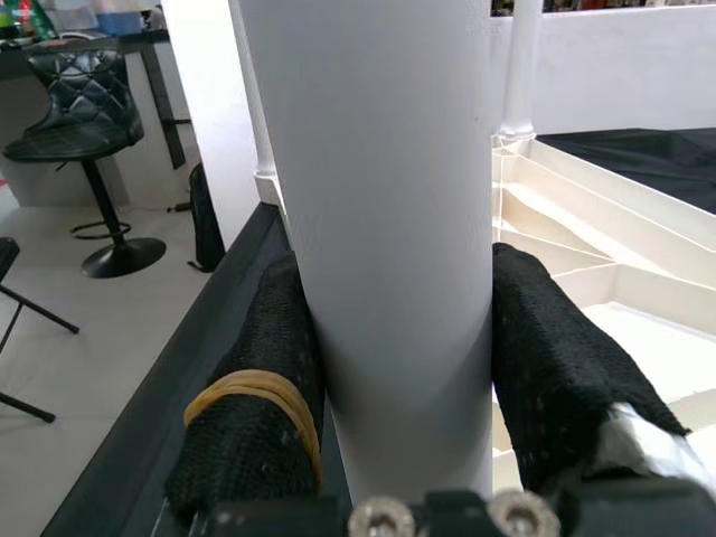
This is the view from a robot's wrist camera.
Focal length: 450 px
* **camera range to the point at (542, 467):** 0.063m
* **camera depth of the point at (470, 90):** 0.063m
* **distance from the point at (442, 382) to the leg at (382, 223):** 0.030m
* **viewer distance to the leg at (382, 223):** 0.064m
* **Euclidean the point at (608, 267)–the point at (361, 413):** 0.302m
